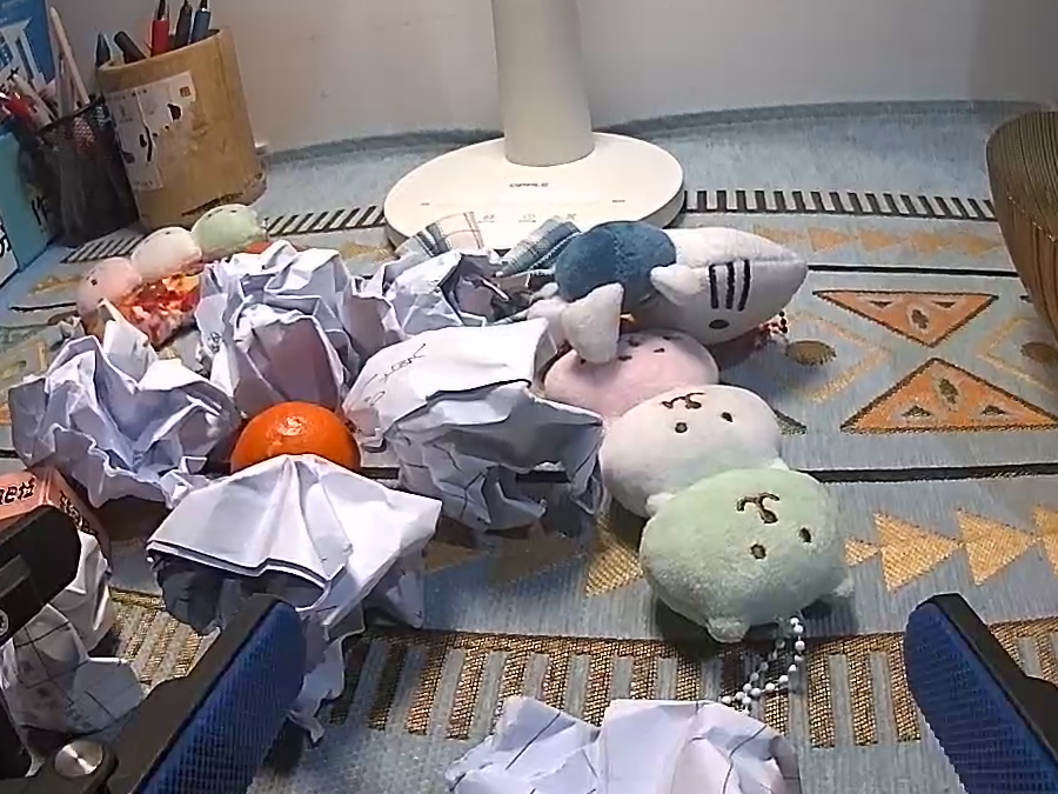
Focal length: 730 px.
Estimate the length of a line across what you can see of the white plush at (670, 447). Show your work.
Real span ≈ 5.1 cm
Endpoints: (602, 478), (768, 405)
Span in the image = √((768 − 602)² + (478 − 405)²) = 181 px
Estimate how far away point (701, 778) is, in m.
0.116
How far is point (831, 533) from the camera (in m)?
0.166
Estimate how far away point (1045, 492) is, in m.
0.196
